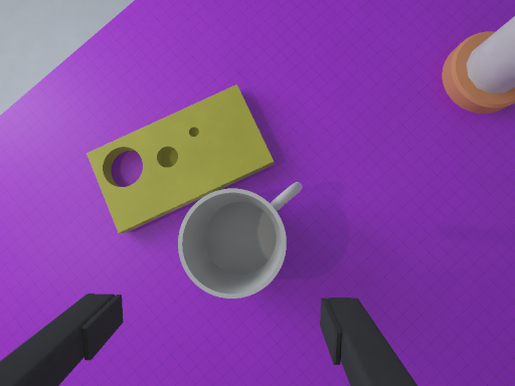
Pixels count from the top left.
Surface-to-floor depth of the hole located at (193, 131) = 0.7 cm
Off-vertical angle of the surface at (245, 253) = 90°
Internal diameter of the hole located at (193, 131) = 1.2 cm
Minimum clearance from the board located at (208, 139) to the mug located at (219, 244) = 1.5 cm
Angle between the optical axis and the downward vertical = 6°
